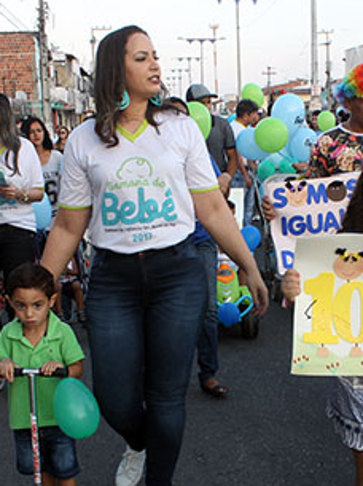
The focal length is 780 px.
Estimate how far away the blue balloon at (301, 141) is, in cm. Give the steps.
Endpoints: (307, 126), (294, 161)
True size ≈ 38.5 cm
Size in the image = sqrt((307 - 294)^2 + (161 - 126)^2) = 37 px
Distance = focal length * true size / size in the image = 780 * 38.5 / 37 = 811.6 cm
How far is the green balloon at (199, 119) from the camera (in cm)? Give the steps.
Endpoints: (188, 102), (208, 135)
True size ≈ 32.4 cm
Size in the image = sqrt((208 - 188)^2 + (135 - 102)^2) = 39 px
Distance = focal length * true size / size in the image = 780 * 32.4 / 39 = 648.0 cm
